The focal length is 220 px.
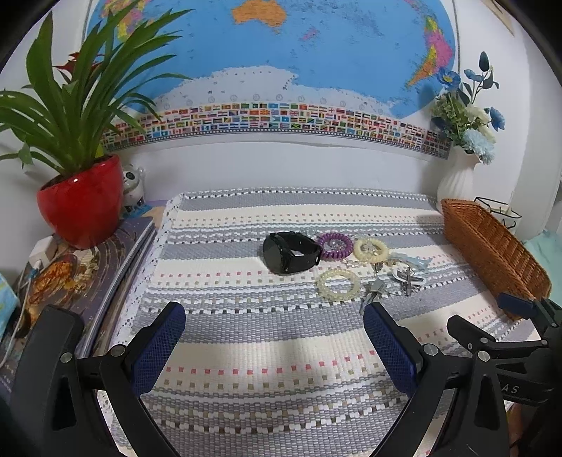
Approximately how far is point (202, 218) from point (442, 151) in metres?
0.580

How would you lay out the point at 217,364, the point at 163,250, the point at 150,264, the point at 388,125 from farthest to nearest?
the point at 388,125, the point at 163,250, the point at 150,264, the point at 217,364

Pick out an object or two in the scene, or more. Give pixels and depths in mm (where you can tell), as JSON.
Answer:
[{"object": "black watch", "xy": [291, 252], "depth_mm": 244}, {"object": "pale bead bracelet", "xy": [338, 284]}, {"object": "brown wicker basket", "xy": [492, 246]}, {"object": "purple coil bracelet", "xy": [334, 245]}, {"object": "red plant pot", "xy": [82, 200]}, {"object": "yellow coil bracelet", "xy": [371, 249]}]

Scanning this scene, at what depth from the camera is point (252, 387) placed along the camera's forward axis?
154 mm

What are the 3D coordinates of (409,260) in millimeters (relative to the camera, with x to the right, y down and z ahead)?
(203, 32, 285)

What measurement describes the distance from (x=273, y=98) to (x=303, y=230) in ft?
0.802

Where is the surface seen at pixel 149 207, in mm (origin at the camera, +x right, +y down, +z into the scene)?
(-268, -69, 400)

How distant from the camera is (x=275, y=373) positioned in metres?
0.165

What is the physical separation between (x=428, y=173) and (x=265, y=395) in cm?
57.4

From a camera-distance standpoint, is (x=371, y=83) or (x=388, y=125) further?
(x=388, y=125)

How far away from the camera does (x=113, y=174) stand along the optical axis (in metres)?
0.237

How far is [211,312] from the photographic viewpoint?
8.49 inches

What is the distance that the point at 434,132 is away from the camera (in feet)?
1.210

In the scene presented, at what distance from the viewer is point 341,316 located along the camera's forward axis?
0.703 feet

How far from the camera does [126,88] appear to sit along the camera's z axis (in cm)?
27.0

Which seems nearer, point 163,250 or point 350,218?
point 163,250

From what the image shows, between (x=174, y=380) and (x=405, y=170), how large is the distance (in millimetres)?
568

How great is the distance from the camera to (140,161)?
370mm
